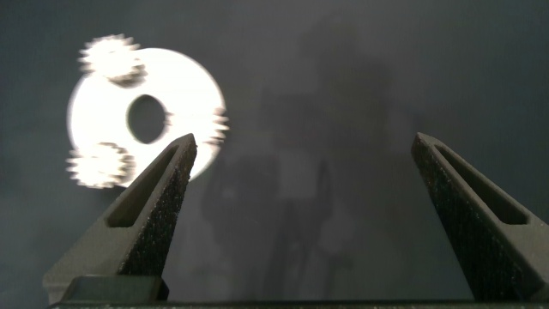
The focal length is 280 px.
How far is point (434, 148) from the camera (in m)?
0.110
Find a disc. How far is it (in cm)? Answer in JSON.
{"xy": [185, 86], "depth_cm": 28.3}
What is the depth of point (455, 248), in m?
0.096
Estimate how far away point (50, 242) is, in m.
0.275
